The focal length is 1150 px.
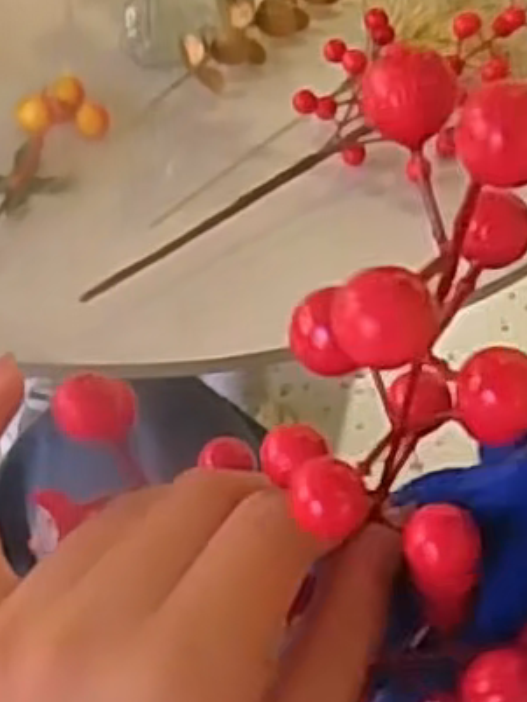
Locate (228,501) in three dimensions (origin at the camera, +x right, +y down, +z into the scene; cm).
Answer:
(-0.7, 2.9, 21.9)

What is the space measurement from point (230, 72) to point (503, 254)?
535mm

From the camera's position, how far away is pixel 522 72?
0.714 meters

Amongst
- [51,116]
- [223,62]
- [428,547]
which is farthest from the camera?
[223,62]

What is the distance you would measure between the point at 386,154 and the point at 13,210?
20.6cm

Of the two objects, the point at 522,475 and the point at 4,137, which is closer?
the point at 522,475

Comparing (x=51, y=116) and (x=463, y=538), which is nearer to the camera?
(x=463, y=538)

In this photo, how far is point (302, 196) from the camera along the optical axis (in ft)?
2.021

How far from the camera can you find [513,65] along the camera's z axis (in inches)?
28.12

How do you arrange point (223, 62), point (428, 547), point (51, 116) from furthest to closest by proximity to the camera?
point (223, 62), point (51, 116), point (428, 547)

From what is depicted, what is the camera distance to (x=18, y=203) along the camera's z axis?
61.4 cm

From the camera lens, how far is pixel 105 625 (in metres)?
0.197

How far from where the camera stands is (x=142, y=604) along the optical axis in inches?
7.79

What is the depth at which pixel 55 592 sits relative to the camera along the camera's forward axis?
21.3cm

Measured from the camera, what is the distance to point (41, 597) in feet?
0.702

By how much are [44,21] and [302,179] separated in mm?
251

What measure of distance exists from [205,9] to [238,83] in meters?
0.051

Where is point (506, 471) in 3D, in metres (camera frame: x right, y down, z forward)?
(0.046, 0.023, 0.219)

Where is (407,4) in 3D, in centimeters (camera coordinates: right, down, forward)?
(9.2, -22.3, 74.7)

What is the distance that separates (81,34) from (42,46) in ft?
0.093

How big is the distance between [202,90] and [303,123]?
0.229 ft

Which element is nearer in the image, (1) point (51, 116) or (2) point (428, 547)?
(2) point (428, 547)

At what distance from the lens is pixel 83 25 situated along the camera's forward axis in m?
0.761
